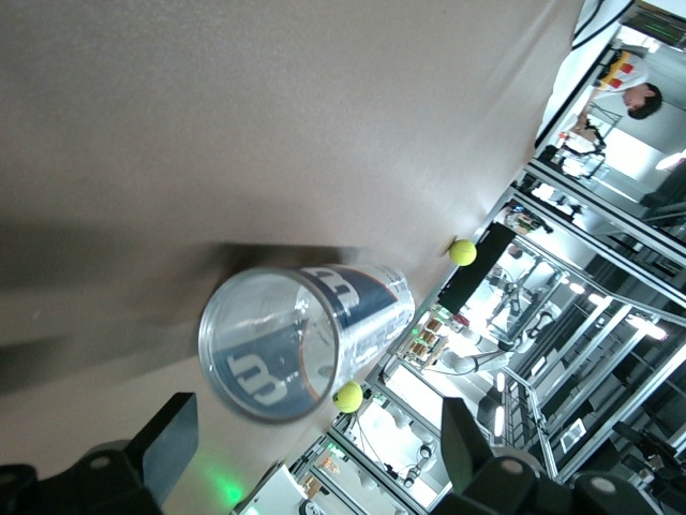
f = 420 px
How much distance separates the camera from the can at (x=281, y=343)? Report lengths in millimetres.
Close to 248 millimetres.
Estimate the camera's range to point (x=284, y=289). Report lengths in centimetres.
23.9 centimetres or so.
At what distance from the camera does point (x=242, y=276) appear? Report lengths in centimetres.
20.8 centimetres or so.
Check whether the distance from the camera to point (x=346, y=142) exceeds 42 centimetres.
no
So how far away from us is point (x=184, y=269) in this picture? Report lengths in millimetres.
176 millimetres.
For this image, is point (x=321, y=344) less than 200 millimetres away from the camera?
no
